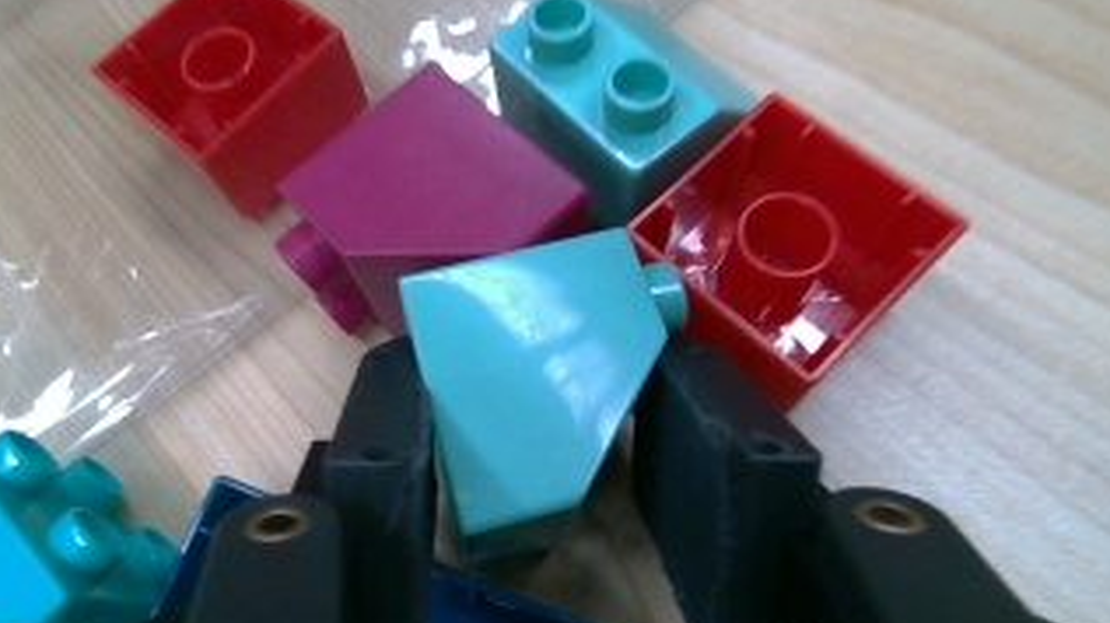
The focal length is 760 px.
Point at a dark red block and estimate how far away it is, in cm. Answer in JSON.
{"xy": [428, 190], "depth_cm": 10.0}
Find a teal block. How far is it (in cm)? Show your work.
Location: (540, 323)
Opposite edges: (533, 251), (586, 490)
Size in pixels = √((586 - 533)² + (490 - 251)²) = 245 px
Physical size ≈ 2.6 cm
Distance = focal length · physical size / size in pixels = 760 · 2.6 / 245 = 8.1 cm
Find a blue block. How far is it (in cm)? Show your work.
Location: (618, 99)
Opposite edges: (529, 4), (684, 170)
Size in pixels = √((684 - 529)² + (170 - 4)²) = 227 px
Physical size ≈ 3.1 cm
Distance = focal length · physical size / size in pixels = 760 · 3.1 / 227 = 10.4 cm
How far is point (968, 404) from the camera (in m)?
0.110
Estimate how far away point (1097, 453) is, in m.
0.105
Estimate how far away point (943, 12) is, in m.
0.135
